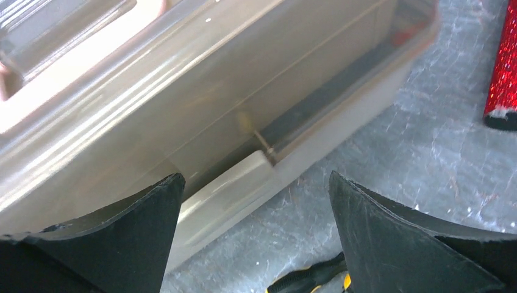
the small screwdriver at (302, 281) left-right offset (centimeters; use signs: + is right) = +4.2
